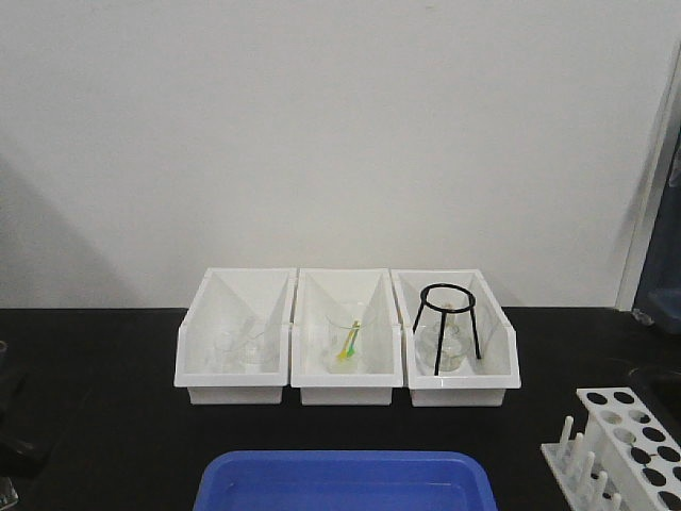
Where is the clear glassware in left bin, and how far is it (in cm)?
(234, 349), 85.8 cm
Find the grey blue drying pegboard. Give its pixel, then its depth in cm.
(658, 298), 94.1 cm
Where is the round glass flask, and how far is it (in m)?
(452, 357), 0.839 m
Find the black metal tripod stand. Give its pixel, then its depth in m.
(424, 296), 0.900 m
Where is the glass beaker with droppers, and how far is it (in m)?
(346, 326), 0.921 m
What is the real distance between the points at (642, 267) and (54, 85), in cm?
104.8
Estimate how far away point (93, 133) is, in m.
0.872
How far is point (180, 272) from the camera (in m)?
0.972
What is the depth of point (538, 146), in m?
0.887
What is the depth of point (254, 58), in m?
0.820
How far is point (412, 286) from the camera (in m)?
0.900
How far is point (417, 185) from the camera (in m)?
0.905
